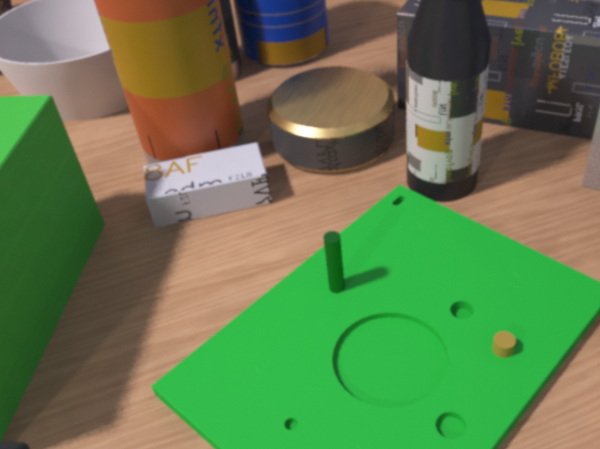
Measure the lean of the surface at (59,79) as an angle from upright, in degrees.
14

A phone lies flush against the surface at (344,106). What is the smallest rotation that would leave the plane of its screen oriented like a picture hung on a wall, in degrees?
90

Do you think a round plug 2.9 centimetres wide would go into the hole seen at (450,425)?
No.

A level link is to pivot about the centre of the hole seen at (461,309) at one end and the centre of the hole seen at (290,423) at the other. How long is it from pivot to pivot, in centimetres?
10.3

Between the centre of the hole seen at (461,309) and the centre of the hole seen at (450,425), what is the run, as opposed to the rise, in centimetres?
6.6

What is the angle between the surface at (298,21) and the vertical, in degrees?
0

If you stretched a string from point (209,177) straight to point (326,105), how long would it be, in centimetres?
9.0

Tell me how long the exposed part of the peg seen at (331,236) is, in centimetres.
3.7

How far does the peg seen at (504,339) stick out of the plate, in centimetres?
0.7

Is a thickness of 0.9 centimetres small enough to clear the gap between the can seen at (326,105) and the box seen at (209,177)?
Yes.

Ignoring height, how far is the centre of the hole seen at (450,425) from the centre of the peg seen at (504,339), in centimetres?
4.9

